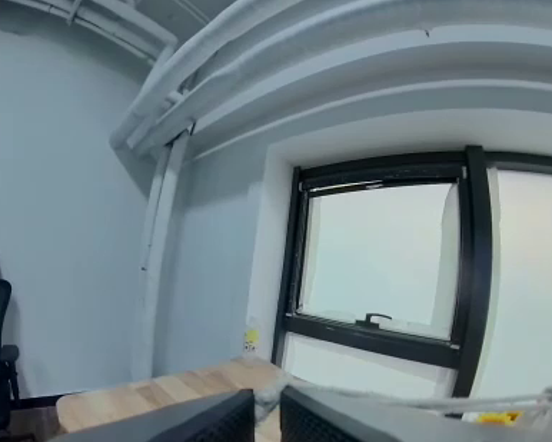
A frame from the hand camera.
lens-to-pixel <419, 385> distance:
0.68 meters
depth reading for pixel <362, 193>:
1.13 meters
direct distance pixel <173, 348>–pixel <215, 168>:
1.25 meters
